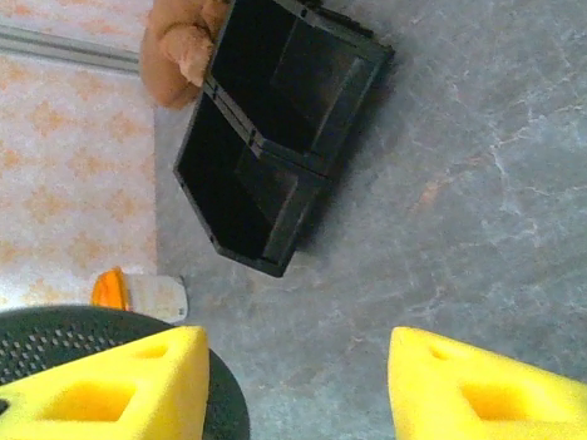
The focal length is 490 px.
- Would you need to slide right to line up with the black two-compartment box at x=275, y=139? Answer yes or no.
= No.
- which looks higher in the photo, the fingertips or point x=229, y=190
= Point x=229, y=190.
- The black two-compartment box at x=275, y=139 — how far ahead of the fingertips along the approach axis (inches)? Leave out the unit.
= 12.9
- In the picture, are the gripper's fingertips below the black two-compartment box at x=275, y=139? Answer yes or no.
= Yes.
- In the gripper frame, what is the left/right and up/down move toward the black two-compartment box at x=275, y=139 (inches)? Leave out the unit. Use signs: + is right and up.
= [-0.8, -3.7]
